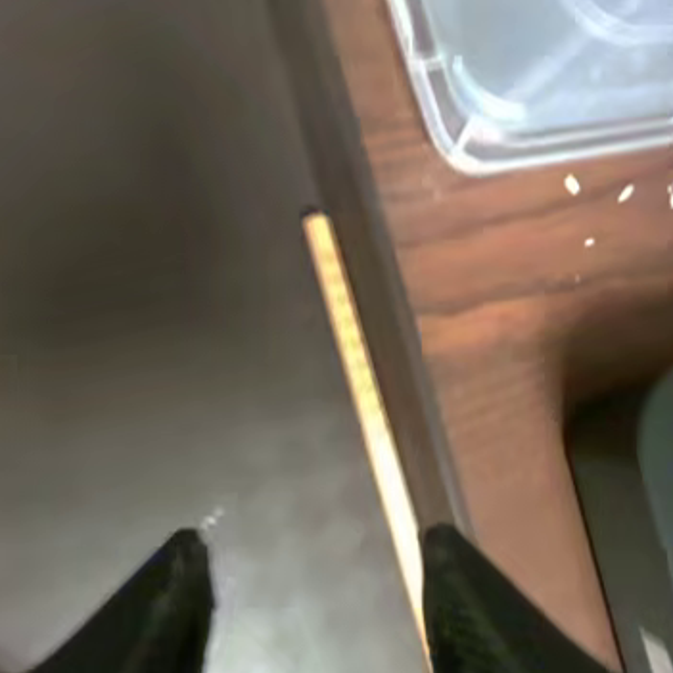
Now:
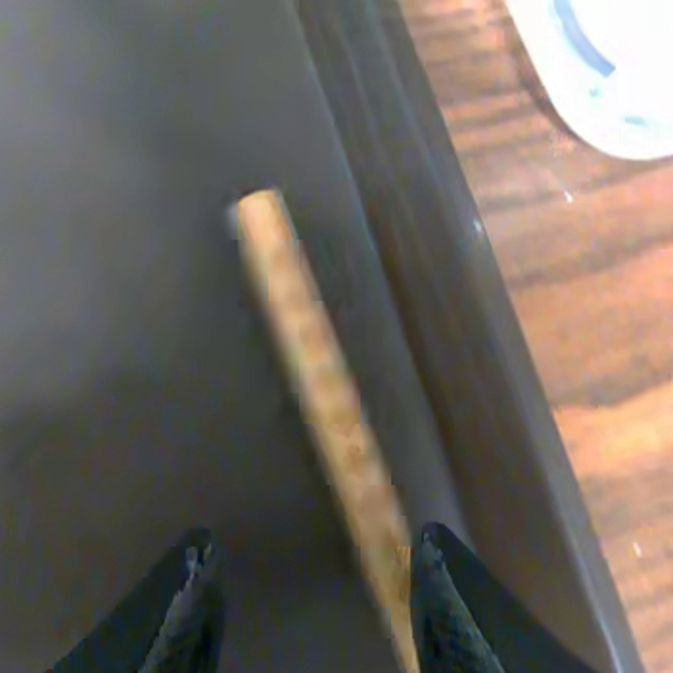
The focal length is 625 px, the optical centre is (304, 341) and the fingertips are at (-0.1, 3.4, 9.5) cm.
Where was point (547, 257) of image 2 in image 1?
[421, 231]
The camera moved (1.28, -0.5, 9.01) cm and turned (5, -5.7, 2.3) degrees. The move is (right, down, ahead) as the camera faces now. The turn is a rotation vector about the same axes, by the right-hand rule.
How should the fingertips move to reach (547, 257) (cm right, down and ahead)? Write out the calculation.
Same point in image 1: (421, 231)
Lens distortion: small
Without the rotation = (421, 231) rotated by (-5, 5.7, -2.3) degrees = (481, 279)
Shift in x = 481 − 547 = -66 px
Pixels from centre = 481 − 304 = 177 px
Depth = (focal length × move right − pixels from centre × move ahead) ÷ shift = (625 × 1.28 − 177 × 9.01) ÷ (-66) = (800 − 1594.77) ÷ (-66) = -794.77 ÷ (-66) = 12.0 cm
Right of the camera = (x − centre x) × depth ÷ focal length = (547 − 304) × 12.0 ÷ 625 = 4.7 cm
Down from the camera = (y − centre y) × depth ÷ focal length = (257 − 341) × 12.0 ÷ 625 = -1.6 cm
Offset = (right, down, depth) − fingertips = (4.7, -1.6, 12.0) − (-0.1, 3.4, 9.5) = (4.8, -5.0, 2.5) cm
Is that point where the fingertips would close? no
